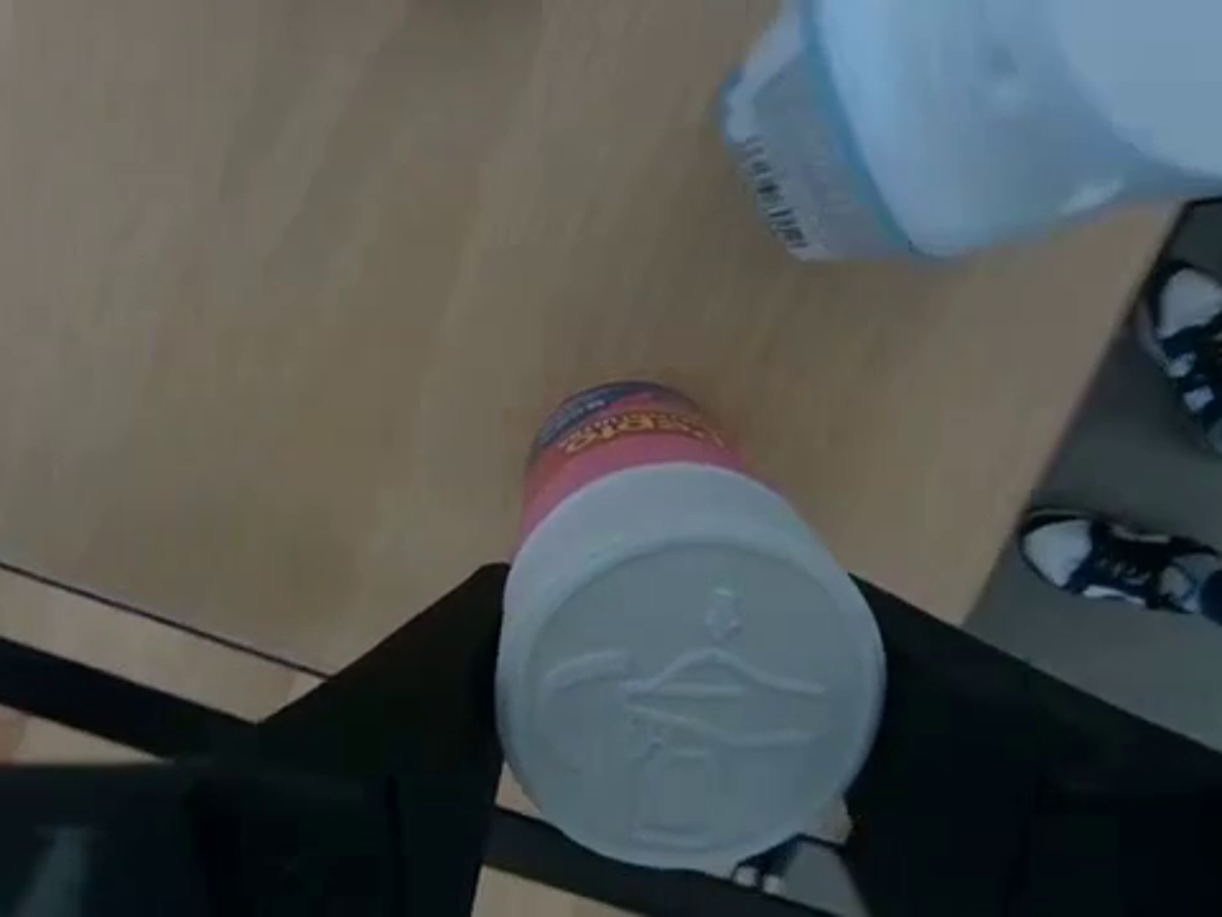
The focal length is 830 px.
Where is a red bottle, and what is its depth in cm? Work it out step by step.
Pixel: (675, 625)
Edge pixels: (502, 626), (885, 662)
Apparent size = √((885 - 502)² + (662 - 626)²) = 385 px
Physical size ≈ 3.8 cm
Depth = focal length × physical size / apparent size = 830 × 3.8 / 385 = 8.2 cm
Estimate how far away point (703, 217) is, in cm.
14.5
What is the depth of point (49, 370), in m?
0.147
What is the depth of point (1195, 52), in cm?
6.2
